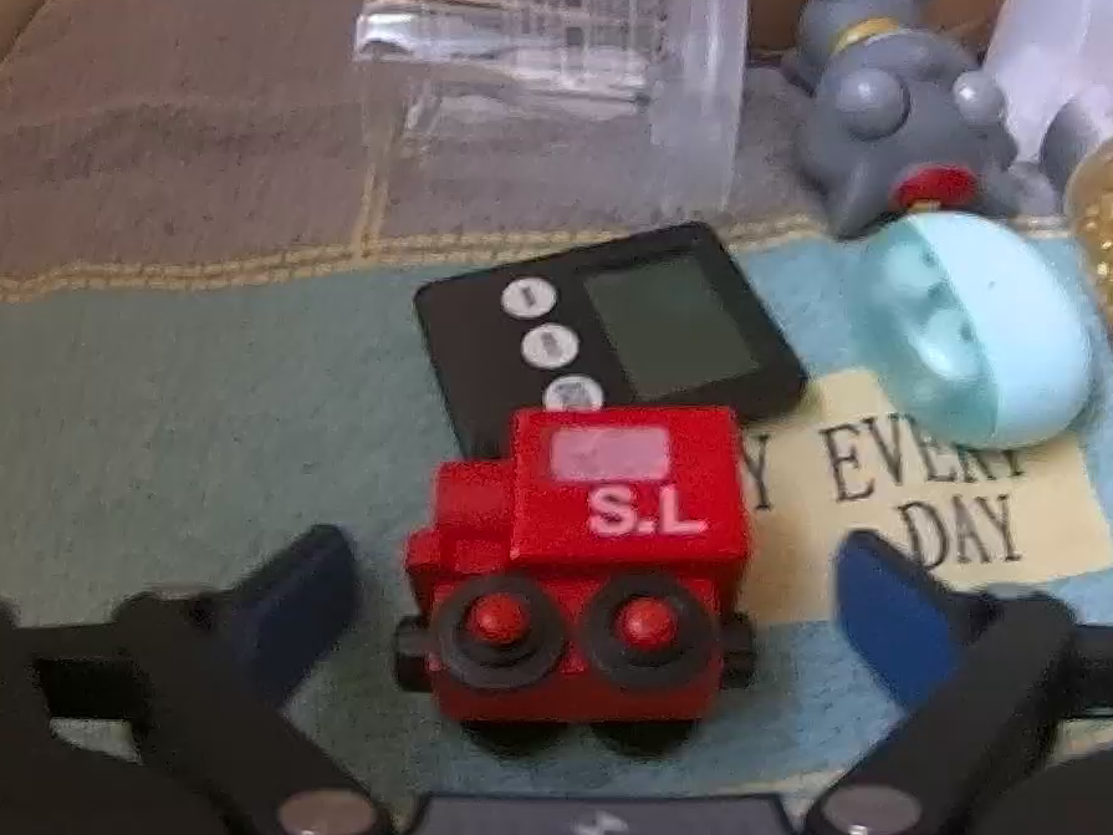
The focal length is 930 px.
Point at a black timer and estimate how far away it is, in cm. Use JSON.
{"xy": [609, 334], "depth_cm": 18.6}
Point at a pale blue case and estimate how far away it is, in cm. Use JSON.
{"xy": [976, 326], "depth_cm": 17.1}
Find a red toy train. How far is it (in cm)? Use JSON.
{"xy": [578, 583], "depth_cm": 12.6}
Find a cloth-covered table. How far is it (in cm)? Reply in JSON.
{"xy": [50, 383], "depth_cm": 18.0}
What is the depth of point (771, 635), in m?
0.151
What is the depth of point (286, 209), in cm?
21.9
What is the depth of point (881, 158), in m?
0.205
